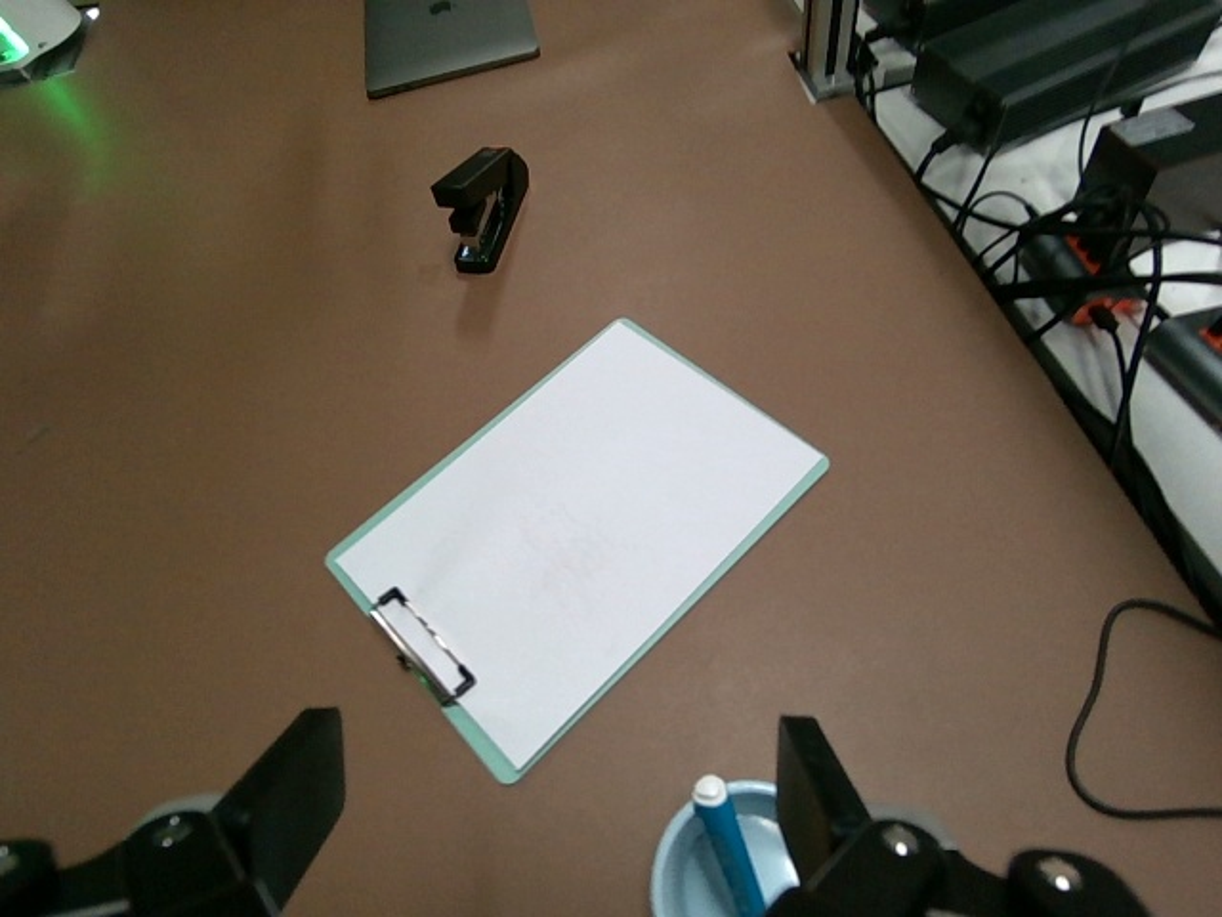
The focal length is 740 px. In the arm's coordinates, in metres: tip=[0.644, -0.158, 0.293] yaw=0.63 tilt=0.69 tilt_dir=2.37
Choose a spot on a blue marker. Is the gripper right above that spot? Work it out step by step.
Blue marker: pixel (726, 853)
Going straight down, the gripper lands at: (669, 848)
Gap right in the image: about 0.032 m
Gap up in the image: about -0.011 m
Image right, in the arm's axes = (cos(yaw), sin(yaw)) = (cos(0.63), sin(0.63)) = (0.808, 0.589)
Image up, in the arm's axes = (-sin(yaw), cos(yaw)) = (-0.589, 0.808)
Move = gap right * image right + gap up * image up = 0.032 * (0.808, 0.589) + (-0.011) * (-0.589, 0.808) = (0.032, 0.010) m
New position = tip + move = (0.644, -0.158) + (0.032, 0.010) = (0.676, -0.148) m
Length of the move = sqrt(0.032^2 + 0.010^2) = 0.034 m
Lined up (within 0.02 m)? 0.034 >= 0.02, so no
